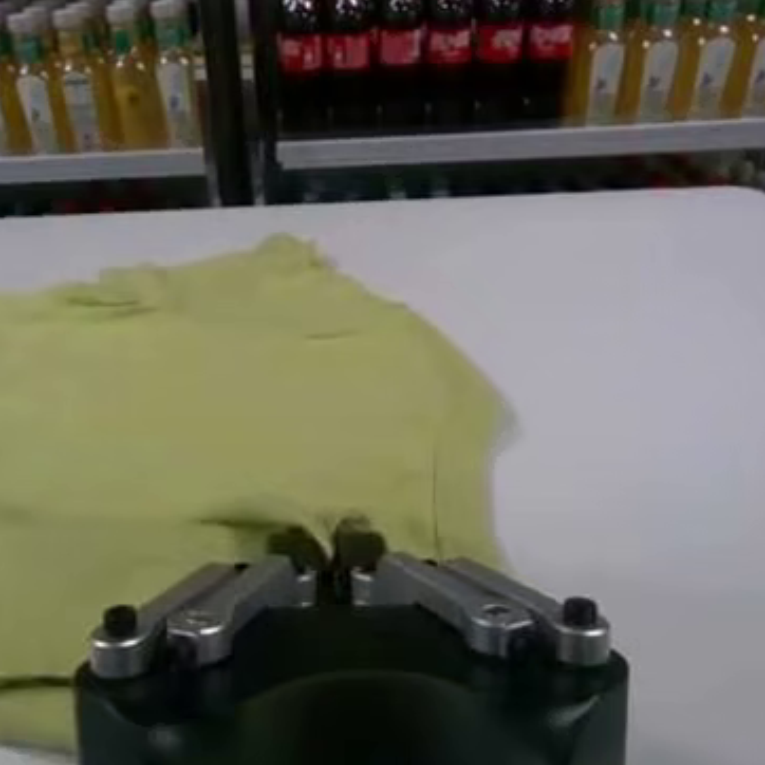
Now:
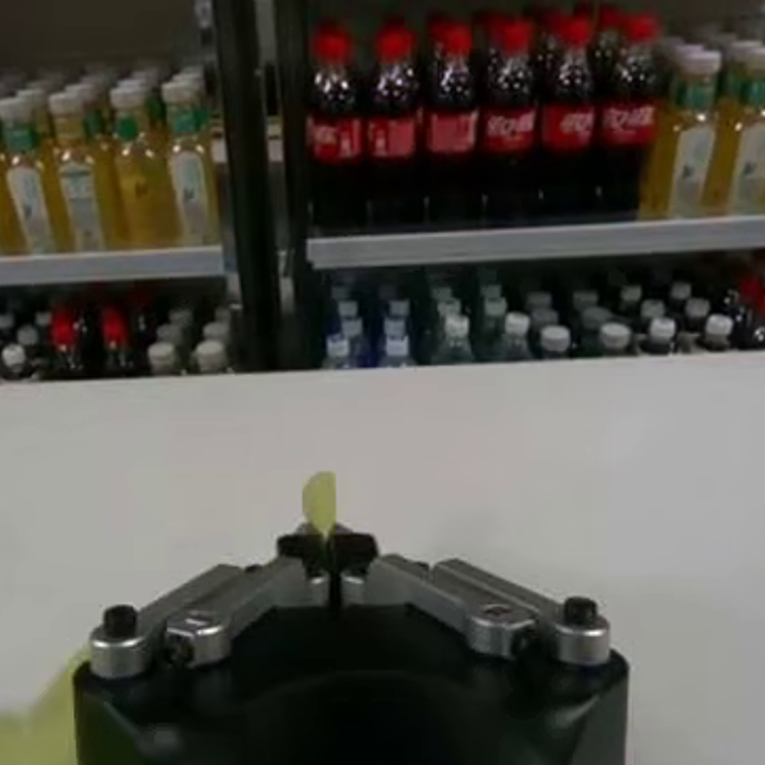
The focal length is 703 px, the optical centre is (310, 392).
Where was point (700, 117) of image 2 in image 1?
[612, 35]
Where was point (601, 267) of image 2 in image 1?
[533, 172]
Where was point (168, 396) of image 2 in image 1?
[152, 223]
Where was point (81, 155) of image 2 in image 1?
[81, 66]
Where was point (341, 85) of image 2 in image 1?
[304, 5]
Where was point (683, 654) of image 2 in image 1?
[454, 328]
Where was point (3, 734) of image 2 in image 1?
[52, 364]
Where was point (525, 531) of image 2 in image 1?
[380, 282]
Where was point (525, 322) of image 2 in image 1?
hidden
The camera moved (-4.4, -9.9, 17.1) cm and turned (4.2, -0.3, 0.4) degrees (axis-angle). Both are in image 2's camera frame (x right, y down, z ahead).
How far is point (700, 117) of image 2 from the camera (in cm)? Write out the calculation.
Match in image 1: (612, 35)
Lens distortion: small
Corrected for the turn = (612, 35) rotated by (-4.2, 0.3, -0.4) degrees = (604, 95)
Disparity in x = 604 - 700 = -96 px
Pixels from centre = 604 - 310 = 294 px
Depth = (focal length × move right - pixels from centre × move ahead) / disparity = (703 × (-4.4) - 294 × 17.1) / (-96) = (-3093.2 - 5027.4) / (-96) = -8120.6 / (-96) = 84.6 cm
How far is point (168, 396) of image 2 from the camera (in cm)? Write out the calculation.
Match in image 1: (152, 223)
Lens distortion: small
Corrected for the turn = (152, 223) rotated by (-4.2, 0.3, -0.4) degrees = (157, 278)
Disparity in y = 278 - 396 = -118 px
Pixels from centre = 278 - 392 = -114 px
Depth = (focal length × move down - pixels from centre × move ahead) / disparity = (703 × (-9.9) - (-114) × 17.1) / (-118) = (-6959.7 - (-1949.4)) / (-118) = -5010.3 / (-118) = 42.5 cm
